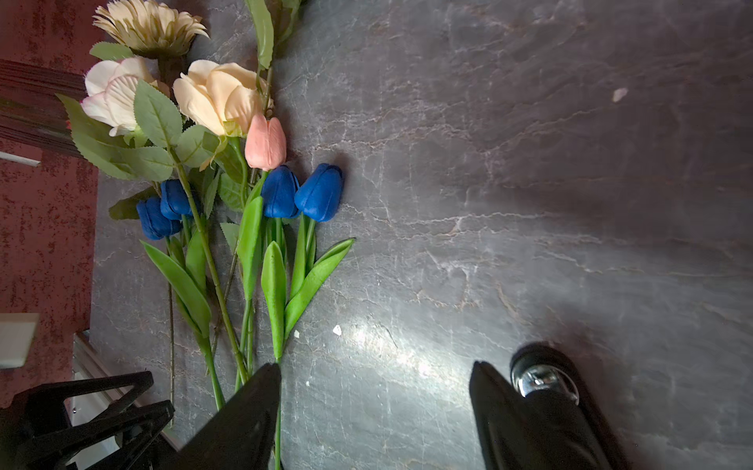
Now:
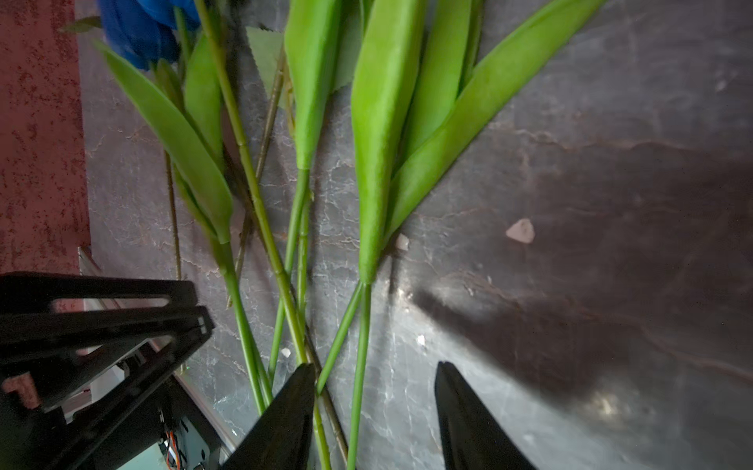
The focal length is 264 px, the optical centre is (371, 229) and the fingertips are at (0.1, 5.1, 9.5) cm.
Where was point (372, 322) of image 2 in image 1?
[286, 376]
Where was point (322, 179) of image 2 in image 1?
[260, 299]
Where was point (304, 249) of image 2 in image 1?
[250, 339]
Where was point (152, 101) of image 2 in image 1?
[168, 265]
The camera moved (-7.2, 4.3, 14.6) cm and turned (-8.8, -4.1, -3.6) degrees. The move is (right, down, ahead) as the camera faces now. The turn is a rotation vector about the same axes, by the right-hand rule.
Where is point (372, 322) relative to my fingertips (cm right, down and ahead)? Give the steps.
Same point in image 1: (286, 376)
Lens distortion: small
With the camera's turn undone = (286, 376) rotated by (8.8, 4.1, 3.6) degrees = (304, 320)
Disparity in x = 304 - 372 = -68 px
Pixels from centre = 304 - 371 = -67 px
Depth = (focal length × move right - pixels from centre × move ahead) / disparity = (264 × (-7.2) - (-67) × 14.6) / (-68) = (-1900.8 - (-978.2)) / (-68) = -922.6 / (-68) = 13.6 cm
Right of the camera ≈ 0.0 cm
Down from the camera ≈ 4.5 cm
Offset = (right, down, depth) - fingertips = (0.0, 4.5, 13.6) - (0.1, 5.1, 9.5) = (-0.1, -0.6, 4.1) cm
Is that point where the fingertips would close? no
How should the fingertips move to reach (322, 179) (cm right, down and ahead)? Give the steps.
Same point in image 1: (260, 299)
Lens distortion: small, but non-square pixels can throw off triangulation
Depth ≈ 14.3 cm
Right of the camera = (x - centre x) × depth / focal length = (322 - 371) × 14.3 / 264 = -2.7 cm
Down from the camera = (y - centre y) × depth / focal length = (179 - 229) × 14.3 / 264 = -2.7 cm
Offset = (right, down, depth) - fingertips = (-2.7, -2.7, 14.3) - (0.1, 5.1, 9.5) = (-2.8, -7.8, 4.8) cm
Is that point where the fingertips would close? no
